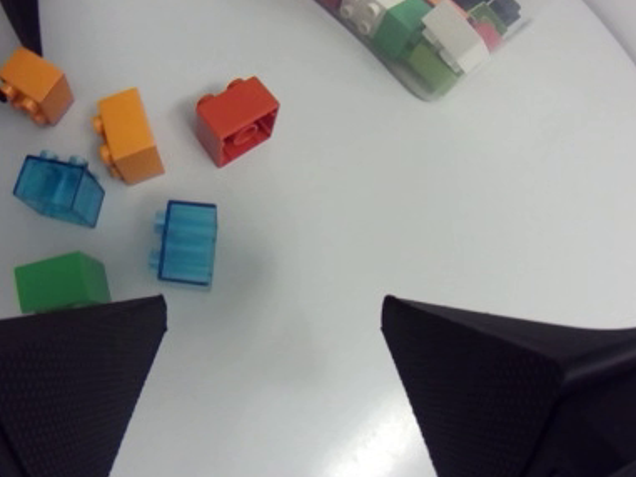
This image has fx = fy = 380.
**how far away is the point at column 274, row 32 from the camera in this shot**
About 20.1 centimetres from the camera.

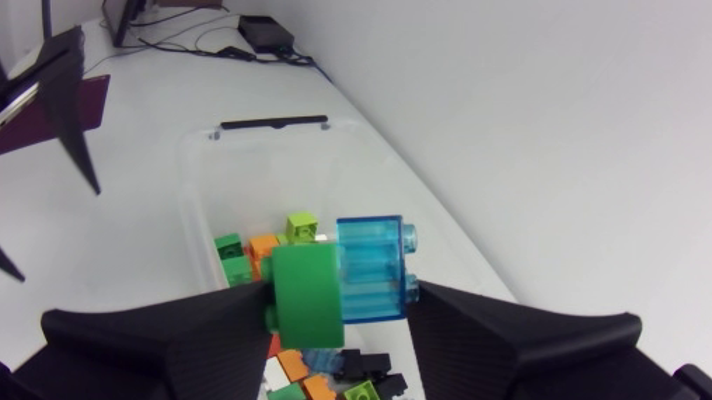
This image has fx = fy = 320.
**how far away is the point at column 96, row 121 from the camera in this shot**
About 44.7 centimetres from the camera.

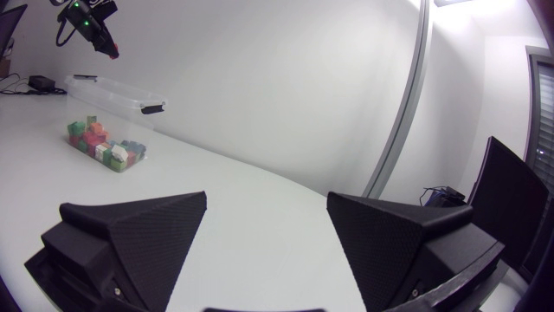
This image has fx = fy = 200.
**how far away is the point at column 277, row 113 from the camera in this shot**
About 78.9 centimetres from the camera.

